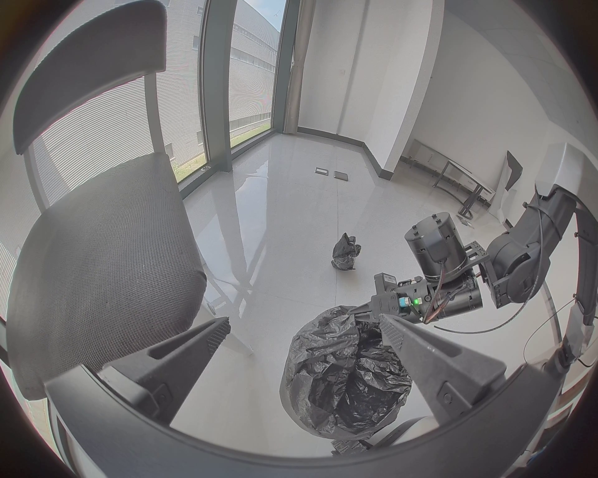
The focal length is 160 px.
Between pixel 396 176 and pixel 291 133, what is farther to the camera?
pixel 291 133

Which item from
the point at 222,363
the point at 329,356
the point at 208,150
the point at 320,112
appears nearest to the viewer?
the point at 329,356

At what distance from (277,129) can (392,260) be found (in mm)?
2274

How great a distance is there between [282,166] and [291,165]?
0.088 meters

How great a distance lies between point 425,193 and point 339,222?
1.407 meters

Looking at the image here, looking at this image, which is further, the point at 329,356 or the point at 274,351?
the point at 274,351

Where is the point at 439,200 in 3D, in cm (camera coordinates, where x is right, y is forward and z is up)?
(160.7, 145.5, 45.2)

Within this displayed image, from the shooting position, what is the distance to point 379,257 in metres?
0.733

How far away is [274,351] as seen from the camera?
419 millimetres

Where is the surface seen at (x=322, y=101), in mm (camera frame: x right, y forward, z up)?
(344, 1897, 2039)

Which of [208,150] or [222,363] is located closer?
[222,363]

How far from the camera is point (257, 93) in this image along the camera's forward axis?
4.297 ft

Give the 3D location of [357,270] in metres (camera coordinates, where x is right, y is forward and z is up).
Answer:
(0.247, 0.662, -0.130)

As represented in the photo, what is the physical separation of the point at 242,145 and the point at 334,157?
0.952m

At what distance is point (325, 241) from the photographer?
2.444 ft

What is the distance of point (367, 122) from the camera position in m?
1.997

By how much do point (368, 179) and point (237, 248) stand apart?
128.9cm

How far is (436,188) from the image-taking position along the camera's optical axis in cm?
173.6

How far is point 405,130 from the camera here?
1.096 m

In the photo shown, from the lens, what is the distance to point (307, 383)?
0.202 metres

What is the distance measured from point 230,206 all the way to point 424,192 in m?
1.911

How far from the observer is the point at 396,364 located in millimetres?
227

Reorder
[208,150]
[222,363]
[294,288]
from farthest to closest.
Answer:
[208,150] > [294,288] > [222,363]
